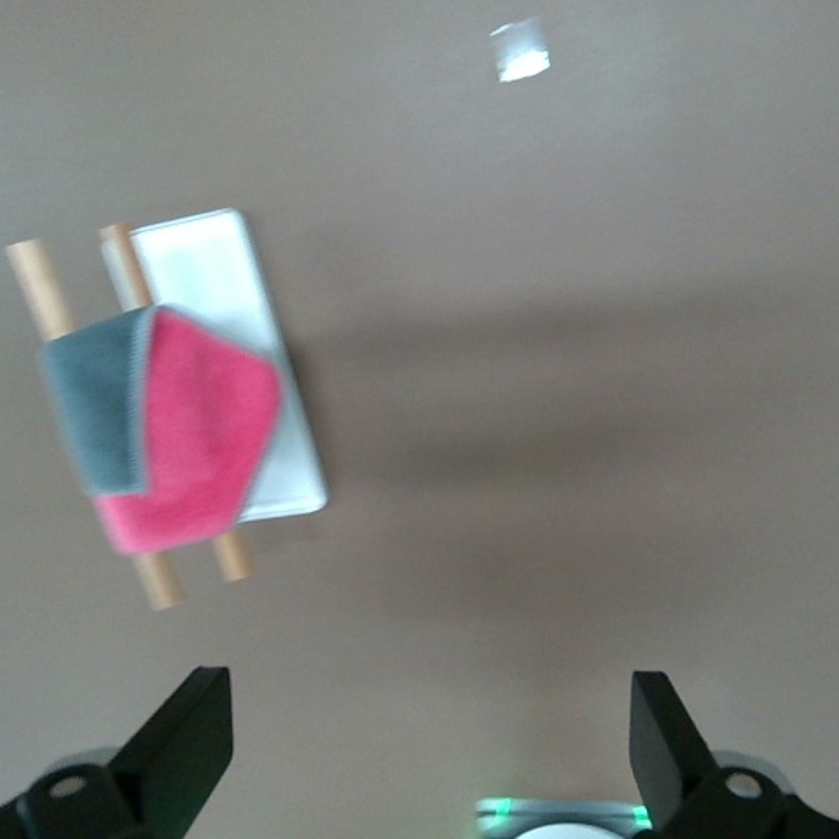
What is the distance that the fingertips are from the pink cloth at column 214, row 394? Use cm.
Answer: About 33.0 cm
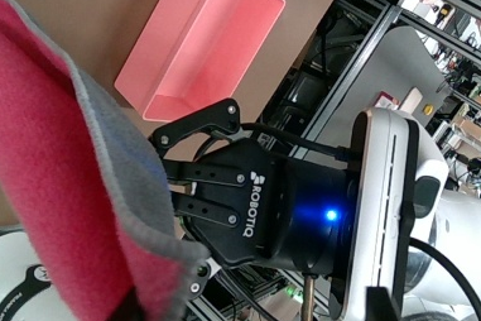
What is the distance that the fingertips are from the cloth at column 81, row 177? Use cm.
Answer: About 8.0 cm
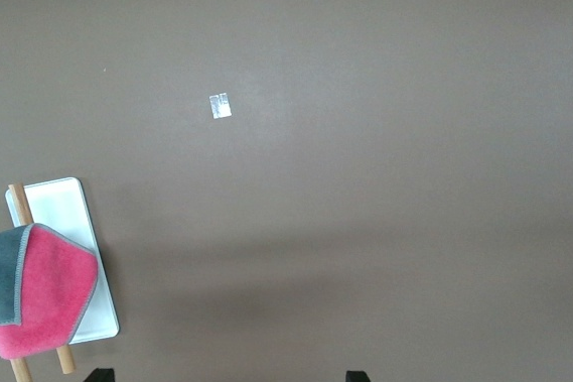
What is the distance that the fingertips are from the pink cloth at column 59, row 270? Use cm.
Answer: About 39.4 cm
